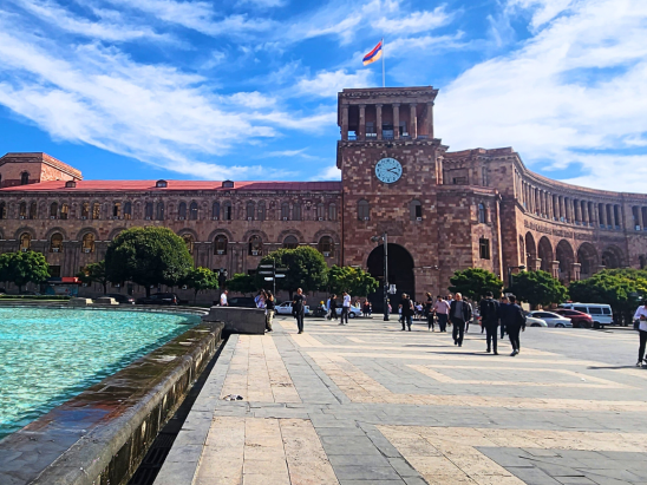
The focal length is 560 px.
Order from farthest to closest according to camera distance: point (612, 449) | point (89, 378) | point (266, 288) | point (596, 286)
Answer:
point (596, 286)
point (266, 288)
point (89, 378)
point (612, 449)

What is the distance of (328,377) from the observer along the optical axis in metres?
8.66

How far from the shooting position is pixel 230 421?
5.33m

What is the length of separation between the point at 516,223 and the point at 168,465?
51.6m

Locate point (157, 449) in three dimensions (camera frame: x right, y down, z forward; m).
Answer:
(-1.58, 1.95, 5.34)

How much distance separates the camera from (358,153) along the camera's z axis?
4655 cm

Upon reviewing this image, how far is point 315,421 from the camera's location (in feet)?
18.3

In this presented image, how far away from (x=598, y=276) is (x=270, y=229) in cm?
2559

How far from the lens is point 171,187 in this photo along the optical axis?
2005 inches

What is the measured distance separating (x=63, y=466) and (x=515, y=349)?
39.5ft

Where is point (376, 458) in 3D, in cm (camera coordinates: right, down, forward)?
(38, 162, 442)

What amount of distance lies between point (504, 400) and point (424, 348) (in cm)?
746

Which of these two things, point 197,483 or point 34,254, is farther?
point 34,254

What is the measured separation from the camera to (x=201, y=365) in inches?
378

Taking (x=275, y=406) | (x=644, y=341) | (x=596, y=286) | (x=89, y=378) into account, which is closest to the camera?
(x=275, y=406)

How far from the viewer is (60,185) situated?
166 ft

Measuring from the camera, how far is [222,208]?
49.7m

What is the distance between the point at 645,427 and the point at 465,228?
134 feet

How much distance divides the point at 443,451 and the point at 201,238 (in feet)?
151

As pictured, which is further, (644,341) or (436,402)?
(644,341)

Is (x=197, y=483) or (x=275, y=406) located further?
(x=275, y=406)

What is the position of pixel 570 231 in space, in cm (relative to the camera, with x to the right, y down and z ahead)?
(2612, -128, 6267)

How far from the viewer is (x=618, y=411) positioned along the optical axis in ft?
23.1
